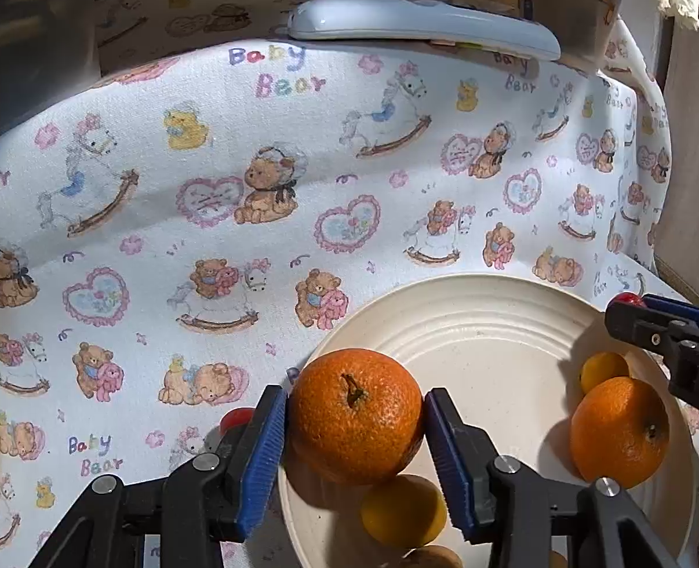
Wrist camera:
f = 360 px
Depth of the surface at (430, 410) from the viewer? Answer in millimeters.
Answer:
106 millimeters
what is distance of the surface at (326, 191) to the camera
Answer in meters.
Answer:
0.163 meters
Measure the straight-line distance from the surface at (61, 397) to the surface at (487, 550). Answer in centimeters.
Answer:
22.3 centimeters
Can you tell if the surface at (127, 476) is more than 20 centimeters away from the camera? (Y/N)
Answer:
N
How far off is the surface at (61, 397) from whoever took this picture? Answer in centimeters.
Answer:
14.3 centimeters
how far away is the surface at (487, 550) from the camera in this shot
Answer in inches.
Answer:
4.0 inches
